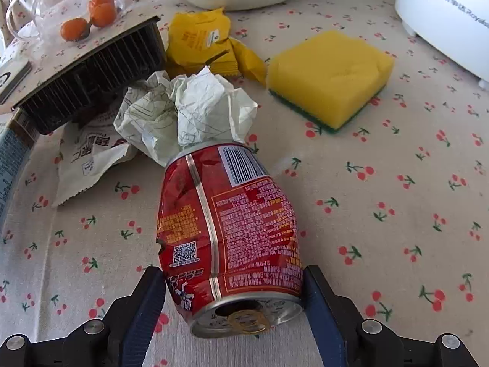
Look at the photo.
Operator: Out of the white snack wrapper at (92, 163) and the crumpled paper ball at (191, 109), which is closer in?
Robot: The closer one is the crumpled paper ball.
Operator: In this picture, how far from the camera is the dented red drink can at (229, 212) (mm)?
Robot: 96 mm or so.
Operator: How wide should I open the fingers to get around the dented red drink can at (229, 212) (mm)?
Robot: Maybe 54 mm.
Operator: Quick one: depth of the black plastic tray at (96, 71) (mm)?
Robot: Estimated at 127 mm.
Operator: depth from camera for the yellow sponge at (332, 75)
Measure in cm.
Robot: Roughly 14.7 cm from the viewpoint.
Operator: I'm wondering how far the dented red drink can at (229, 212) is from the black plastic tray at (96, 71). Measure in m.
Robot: 0.115 m or so.
